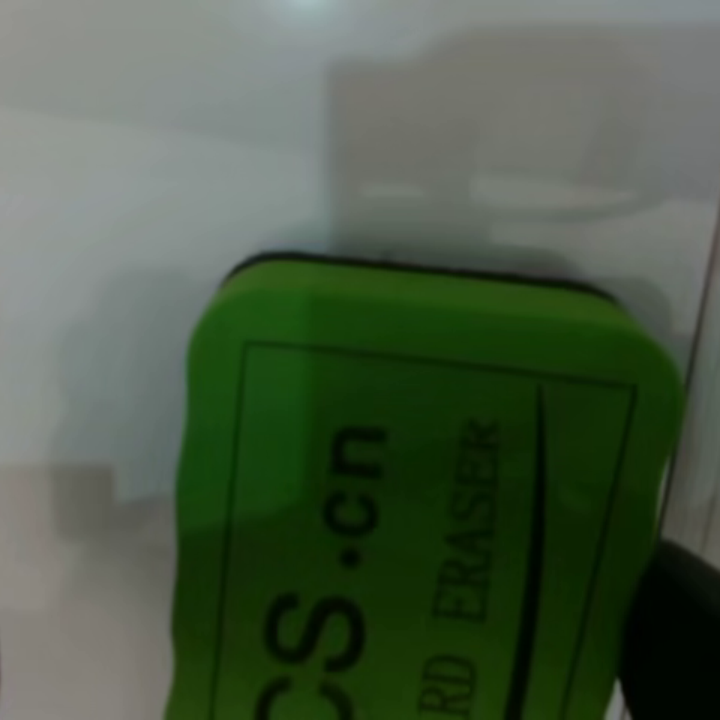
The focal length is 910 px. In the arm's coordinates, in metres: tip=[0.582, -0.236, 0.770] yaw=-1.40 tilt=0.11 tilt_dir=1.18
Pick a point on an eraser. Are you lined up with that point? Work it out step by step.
Eraser: pixel (429, 525)
Going straight down, the gripper lands at: (300, 578)
Gap right in the image ~ 0.017 m
Gap up in the image ~ 0.009 m
Image right, in the arm's axes = (cos(yaw), sin(yaw)) = (cos(-1.40), sin(-1.40)) = (0.170, -0.985)
Image up, in the arm's axes = (-sin(yaw), cos(yaw)) = (0.985, 0.170)
Move = gap right * image right + gap up * image up = 0.017 * (0.170, -0.985) + 0.009 * (0.985, 0.170) = (0.012, -0.015) m
Goal = tip + move = (0.582, -0.236) + (0.012, -0.015) = (0.594, -0.251) m
Length of the move = sqrt(0.012**2 + (-0.015)**2) = 0.019 m
Lined up (within 0.02 m)? 0.019 < 0.02, so yes
